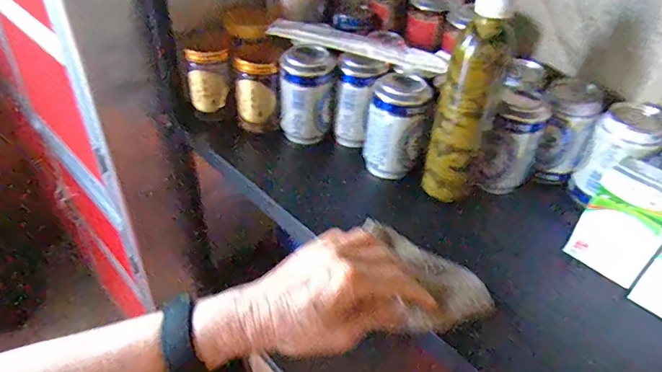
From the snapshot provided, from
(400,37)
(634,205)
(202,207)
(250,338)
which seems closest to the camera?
(250,338)

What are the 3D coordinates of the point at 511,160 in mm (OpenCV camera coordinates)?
(202, -29, 512)

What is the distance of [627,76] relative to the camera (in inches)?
19.58

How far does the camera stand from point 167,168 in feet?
2.35

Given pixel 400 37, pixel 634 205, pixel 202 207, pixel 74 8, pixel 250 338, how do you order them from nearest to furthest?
1. pixel 250 338
2. pixel 634 205
3. pixel 74 8
4. pixel 400 37
5. pixel 202 207

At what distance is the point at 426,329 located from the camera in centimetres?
38.8

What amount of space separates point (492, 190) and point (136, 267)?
583 mm

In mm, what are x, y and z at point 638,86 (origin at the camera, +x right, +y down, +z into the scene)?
(329, -106, 491)

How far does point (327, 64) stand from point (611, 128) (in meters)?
0.31

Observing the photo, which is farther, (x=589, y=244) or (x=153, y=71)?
(x=153, y=71)

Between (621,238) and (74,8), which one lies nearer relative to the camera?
(621,238)

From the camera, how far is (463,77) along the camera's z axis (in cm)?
43.9

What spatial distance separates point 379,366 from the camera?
33.24 inches

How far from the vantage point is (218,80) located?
59.9cm

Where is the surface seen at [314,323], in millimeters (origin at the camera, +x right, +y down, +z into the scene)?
(-13, 106, 355)

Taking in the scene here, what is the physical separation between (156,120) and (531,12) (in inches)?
20.03

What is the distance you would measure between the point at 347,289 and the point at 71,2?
438 mm

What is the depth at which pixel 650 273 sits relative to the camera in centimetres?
41.2

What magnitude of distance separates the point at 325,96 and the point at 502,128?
0.21 metres

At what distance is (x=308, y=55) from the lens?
21.41 inches

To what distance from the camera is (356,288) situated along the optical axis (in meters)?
0.36

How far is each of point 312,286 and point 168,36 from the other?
399mm
